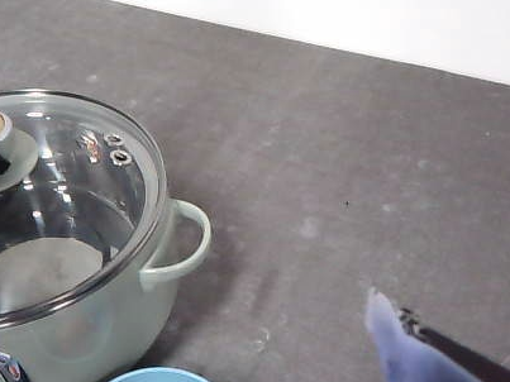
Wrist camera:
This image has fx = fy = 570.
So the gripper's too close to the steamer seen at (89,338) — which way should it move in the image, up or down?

up

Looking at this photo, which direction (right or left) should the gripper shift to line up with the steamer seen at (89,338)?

left

